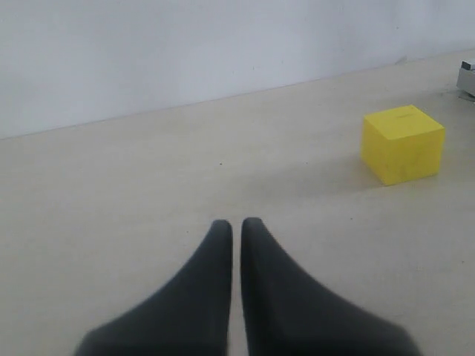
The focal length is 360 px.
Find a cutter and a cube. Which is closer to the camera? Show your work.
Cutter: pixel (468, 75), depth ≈ 52.9 cm
Cube: pixel (401, 143), depth ≈ 36.6 cm
Depths: 36.6 < 52.9
Closer to the camera: cube
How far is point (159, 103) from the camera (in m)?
0.666
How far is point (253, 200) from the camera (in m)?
0.403
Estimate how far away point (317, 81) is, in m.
0.660
